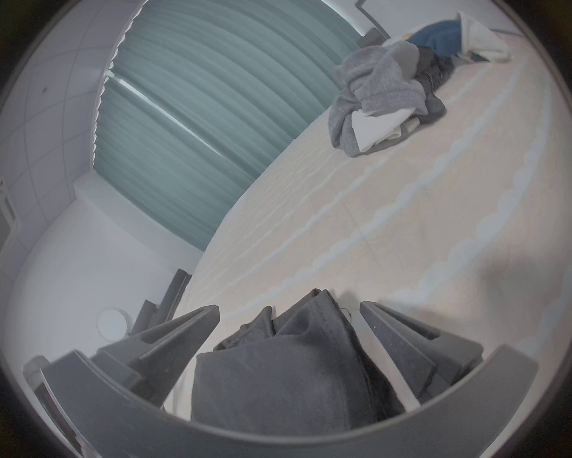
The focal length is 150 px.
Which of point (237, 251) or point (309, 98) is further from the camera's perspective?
point (309, 98)

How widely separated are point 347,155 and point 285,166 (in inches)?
16.50

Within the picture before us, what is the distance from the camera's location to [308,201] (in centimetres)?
27.2

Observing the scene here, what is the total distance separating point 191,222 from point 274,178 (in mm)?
1914

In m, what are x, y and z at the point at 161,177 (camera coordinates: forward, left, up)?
(1.575, 1.565, 0.648)

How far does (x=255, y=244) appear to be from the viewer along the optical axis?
348mm

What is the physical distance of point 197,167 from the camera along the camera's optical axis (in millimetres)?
1509

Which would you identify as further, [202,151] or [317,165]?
[202,151]

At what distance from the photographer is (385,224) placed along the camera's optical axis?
0.127 meters

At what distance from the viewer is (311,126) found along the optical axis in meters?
0.847

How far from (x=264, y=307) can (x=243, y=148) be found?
1534 mm

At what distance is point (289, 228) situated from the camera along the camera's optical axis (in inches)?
10.65

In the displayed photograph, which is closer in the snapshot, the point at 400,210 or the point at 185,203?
the point at 400,210

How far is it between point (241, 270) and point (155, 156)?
6.663ft

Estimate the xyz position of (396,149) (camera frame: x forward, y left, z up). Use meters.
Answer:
(0.164, -0.147, 0.105)

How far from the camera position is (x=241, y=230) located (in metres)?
0.548

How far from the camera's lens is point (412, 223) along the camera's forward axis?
106 millimetres

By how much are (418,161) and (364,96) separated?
113 millimetres

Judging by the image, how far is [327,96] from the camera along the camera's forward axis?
3.391 feet

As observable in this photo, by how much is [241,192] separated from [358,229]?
1.707m

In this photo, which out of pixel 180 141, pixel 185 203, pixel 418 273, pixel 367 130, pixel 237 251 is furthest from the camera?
pixel 185 203

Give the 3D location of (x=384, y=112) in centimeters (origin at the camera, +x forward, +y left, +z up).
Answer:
(15.0, -12.9, 15.2)

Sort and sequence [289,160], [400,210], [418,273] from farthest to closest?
[289,160], [400,210], [418,273]
